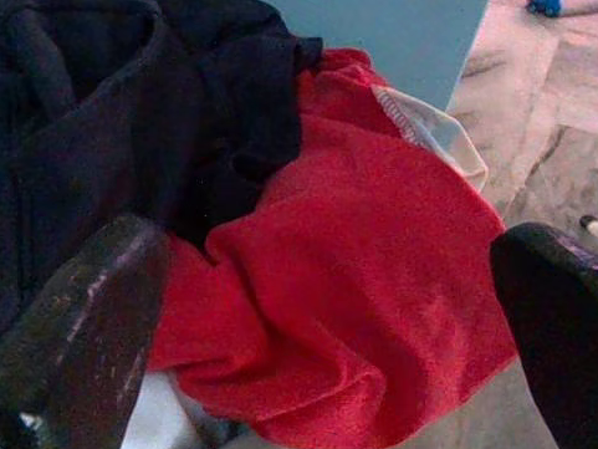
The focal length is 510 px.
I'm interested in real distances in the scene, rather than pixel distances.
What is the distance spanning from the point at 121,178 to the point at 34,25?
0.240 feet

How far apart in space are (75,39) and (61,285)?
16.7 centimetres

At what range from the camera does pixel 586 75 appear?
117.1 centimetres

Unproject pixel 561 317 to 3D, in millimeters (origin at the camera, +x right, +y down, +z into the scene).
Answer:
(41, 15, 80)

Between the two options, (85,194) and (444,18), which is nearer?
(85,194)

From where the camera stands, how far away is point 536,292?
0.086m

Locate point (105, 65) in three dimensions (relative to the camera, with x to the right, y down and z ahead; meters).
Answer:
(-0.080, -0.066, 0.205)

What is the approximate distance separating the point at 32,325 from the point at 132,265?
0.066 feet

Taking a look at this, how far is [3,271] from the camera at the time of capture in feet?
0.465

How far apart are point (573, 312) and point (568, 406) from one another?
1.5cm

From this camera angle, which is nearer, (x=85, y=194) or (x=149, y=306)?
(x=149, y=306)

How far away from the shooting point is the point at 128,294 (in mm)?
79

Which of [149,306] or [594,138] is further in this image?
[594,138]

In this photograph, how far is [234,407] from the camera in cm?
15.0

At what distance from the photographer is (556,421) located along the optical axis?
8.3 centimetres

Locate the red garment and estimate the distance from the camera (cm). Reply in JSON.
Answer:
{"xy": [358, 279], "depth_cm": 16.3}

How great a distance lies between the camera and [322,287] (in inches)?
6.49

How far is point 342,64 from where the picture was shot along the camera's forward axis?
0.249 meters
